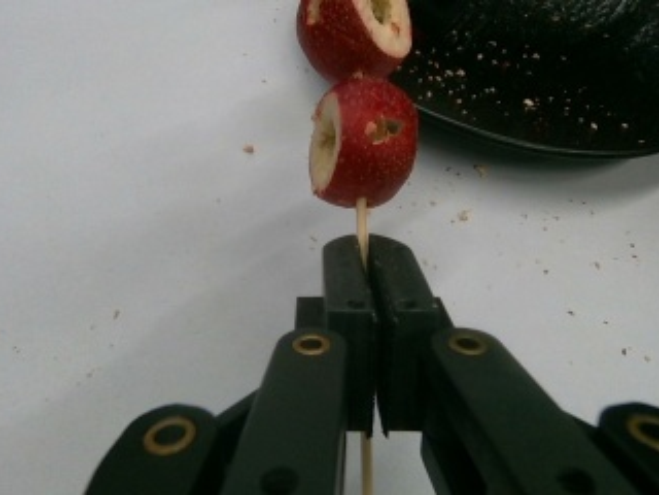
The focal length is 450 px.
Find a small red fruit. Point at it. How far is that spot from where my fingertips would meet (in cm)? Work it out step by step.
Where the fingertips would meet: at (355, 277), depth ≈ 11.4 cm
Small red fruit: at (363, 139), depth ≈ 8.4 cm
Forward = object depth - fingertip depth = 8.4 - 11.4 = -3.0 cm
Right of the fingertips ≈ -0.1 cm
Down from the fingertips ≈ -2.8 cm
Straight-line distance = √(forward² + right² + down²) = √((-3.0)² + (-0.1)² + (-2.8)²) = 4.1 cm
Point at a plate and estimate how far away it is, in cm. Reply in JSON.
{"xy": [585, 77], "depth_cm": 22.3}
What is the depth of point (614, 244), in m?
0.173
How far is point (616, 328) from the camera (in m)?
0.150
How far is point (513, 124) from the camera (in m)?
0.184
